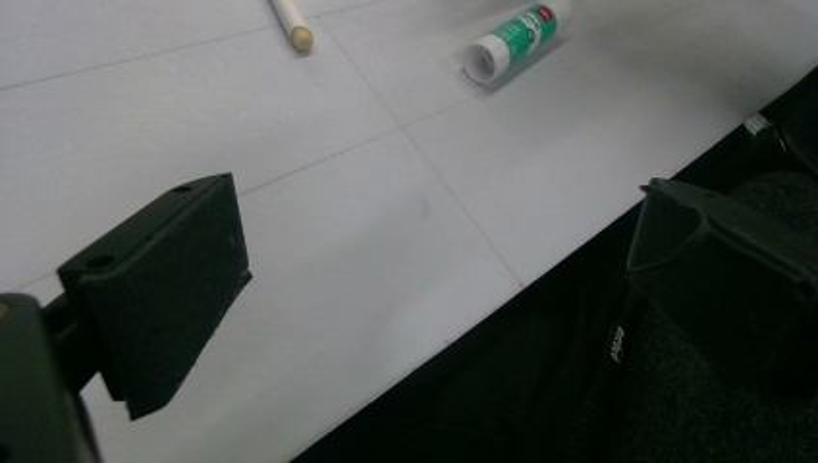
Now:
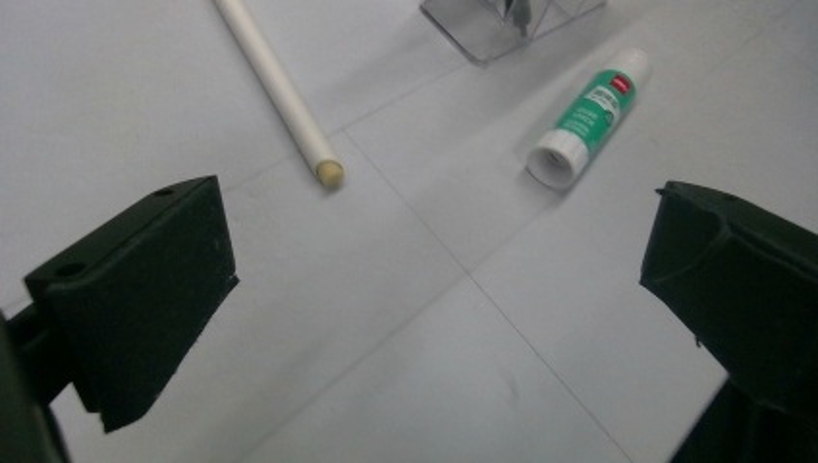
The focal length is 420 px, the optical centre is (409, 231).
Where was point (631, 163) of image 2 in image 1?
[551, 81]
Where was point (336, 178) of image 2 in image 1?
[306, 42]
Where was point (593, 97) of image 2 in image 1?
[521, 18]
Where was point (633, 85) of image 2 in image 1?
[555, 19]
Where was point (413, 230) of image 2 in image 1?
[364, 93]
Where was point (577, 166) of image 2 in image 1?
[498, 63]
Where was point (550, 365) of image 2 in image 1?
[459, 199]
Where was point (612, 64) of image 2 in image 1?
[541, 0]
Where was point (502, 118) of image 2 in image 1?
[450, 32]
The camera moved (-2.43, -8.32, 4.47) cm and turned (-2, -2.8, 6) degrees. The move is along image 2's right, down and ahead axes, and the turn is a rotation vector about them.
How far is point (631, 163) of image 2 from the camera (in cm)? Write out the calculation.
Same point in image 1: (551, 81)
Lens distortion: small
Without the rotation = (551, 81) rotated by (2, 2.8, -6) degrees = (559, 46)
Parallax in y = 46 - 163 = -117 px
Pixels from centre = 46 - 231 = -185 px
Depth = (focal length · move down - pixels from centre · move ahead) / parallax = (420 · (-8.32) - (-185) · 4.47) / (-117) = (-3494.4 - (-826.95)) / (-117) = -2667.45 / (-117) = 22.8 cm
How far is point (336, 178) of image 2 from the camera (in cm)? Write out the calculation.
Same point in image 1: (306, 42)
Lens distortion: small
Without the rotation = (306, 42) rotated by (2, 2.8, -6) degrees = (306, 37)
Parallax in y = 37 - 178 = -141 px
Pixels from centre = 37 - 231 = -194 px
Depth = (focal length · move down - pixels from centre · move ahead) / parallax = (420 · (-8.32) - (-194) · 4.47) / (-141) = (-3494.4 - (-867.18)) / (-141) = -2627.22 / (-141) = 18.6 cm
